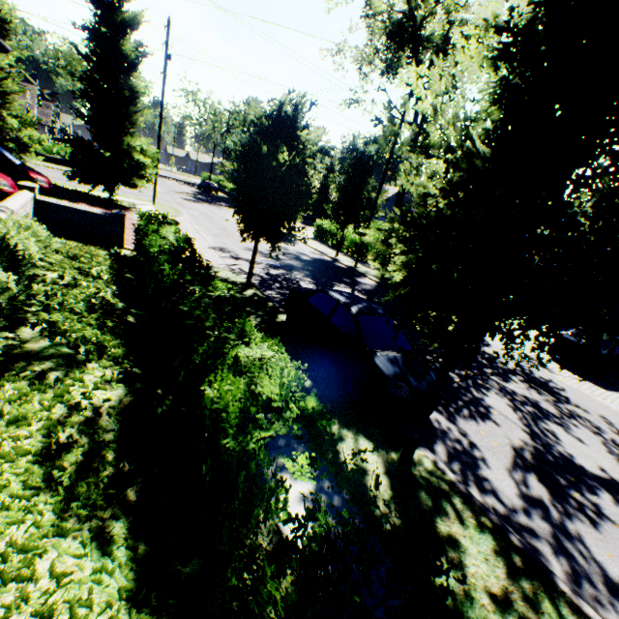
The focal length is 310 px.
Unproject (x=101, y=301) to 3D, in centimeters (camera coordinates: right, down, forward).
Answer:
(-440, -17, 654)

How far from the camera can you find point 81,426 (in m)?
3.59

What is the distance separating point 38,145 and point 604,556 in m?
26.2

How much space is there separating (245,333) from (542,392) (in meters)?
10.1

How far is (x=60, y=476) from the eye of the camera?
290 centimetres

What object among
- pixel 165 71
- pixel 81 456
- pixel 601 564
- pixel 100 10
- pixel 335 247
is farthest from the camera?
pixel 335 247

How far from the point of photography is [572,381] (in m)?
11.4

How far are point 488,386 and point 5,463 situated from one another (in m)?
10.4

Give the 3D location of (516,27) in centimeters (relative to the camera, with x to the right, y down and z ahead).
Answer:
(198, -270, 296)

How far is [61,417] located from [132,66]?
21.6 meters

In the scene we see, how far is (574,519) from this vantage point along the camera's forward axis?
524 cm

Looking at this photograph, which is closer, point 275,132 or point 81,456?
point 81,456

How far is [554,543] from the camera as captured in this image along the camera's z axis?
4711 millimetres

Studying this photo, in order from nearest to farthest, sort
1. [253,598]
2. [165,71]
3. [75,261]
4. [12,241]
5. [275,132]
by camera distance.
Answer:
1. [253,598]
2. [12,241]
3. [75,261]
4. [275,132]
5. [165,71]

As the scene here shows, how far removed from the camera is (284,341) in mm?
8273

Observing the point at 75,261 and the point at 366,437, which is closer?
the point at 366,437

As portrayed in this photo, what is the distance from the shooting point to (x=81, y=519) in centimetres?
273

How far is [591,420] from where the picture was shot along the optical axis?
29.3 feet

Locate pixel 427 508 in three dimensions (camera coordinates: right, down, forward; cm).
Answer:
(174, 292, 455)

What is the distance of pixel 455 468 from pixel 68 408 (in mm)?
6088

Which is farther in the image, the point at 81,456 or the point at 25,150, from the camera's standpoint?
the point at 25,150

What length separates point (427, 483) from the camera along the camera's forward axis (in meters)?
5.00

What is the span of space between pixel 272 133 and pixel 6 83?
1590 centimetres
